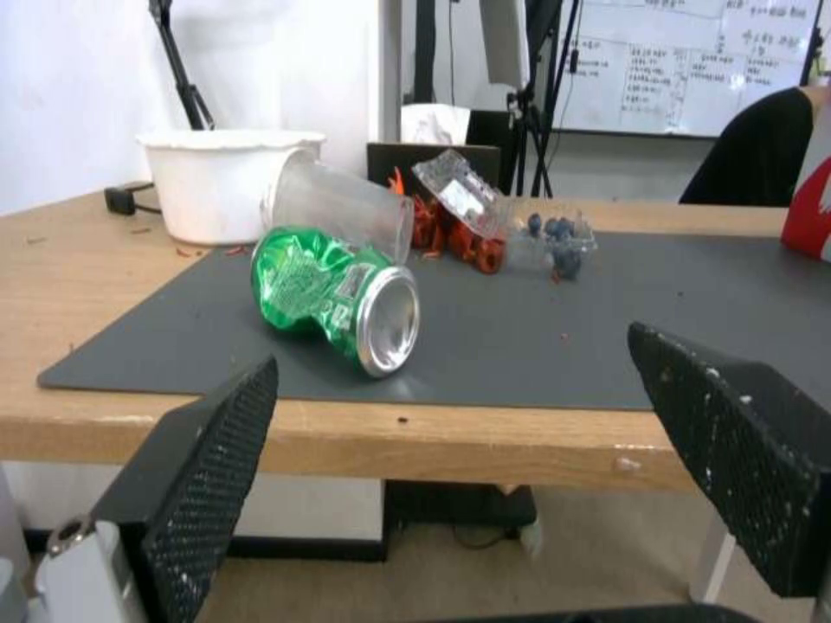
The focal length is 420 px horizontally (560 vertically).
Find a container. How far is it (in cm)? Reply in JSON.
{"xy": [356, 210], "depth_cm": 42.6}
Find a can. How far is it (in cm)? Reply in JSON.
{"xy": [316, 282], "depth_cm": 30.6}
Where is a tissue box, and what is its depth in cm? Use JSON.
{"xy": [806, 232], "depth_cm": 55.6}
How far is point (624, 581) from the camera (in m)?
1.117
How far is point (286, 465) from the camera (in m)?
0.234
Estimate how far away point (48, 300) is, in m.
0.361
